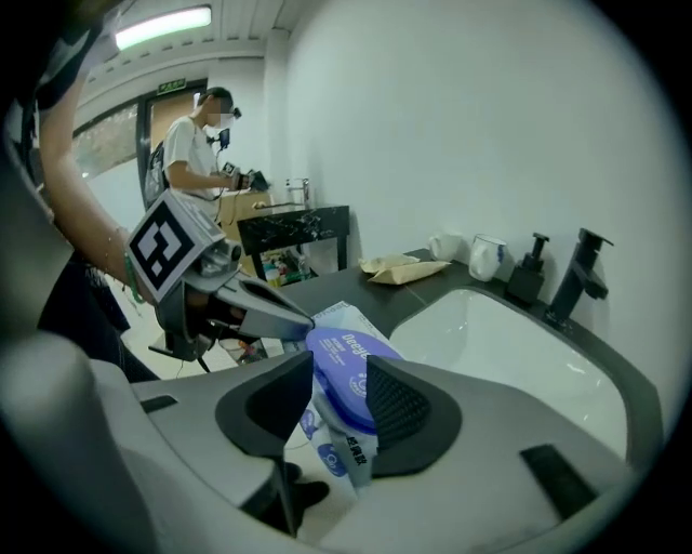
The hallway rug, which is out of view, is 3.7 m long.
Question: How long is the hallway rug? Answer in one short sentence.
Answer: The hallway rug is 3.7 m long.

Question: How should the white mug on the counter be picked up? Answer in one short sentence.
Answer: Grip it gently by its handle or sides and keep it upright so it doesn't knock against anything.

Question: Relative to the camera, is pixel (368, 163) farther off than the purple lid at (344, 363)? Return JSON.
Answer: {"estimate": true}

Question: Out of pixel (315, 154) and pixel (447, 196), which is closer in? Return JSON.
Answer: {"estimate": "pixel (447, 196)"}

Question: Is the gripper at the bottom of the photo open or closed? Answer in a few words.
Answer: It is partly open.

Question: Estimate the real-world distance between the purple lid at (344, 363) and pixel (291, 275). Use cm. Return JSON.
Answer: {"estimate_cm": 97.1}

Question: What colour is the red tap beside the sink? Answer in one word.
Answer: Black

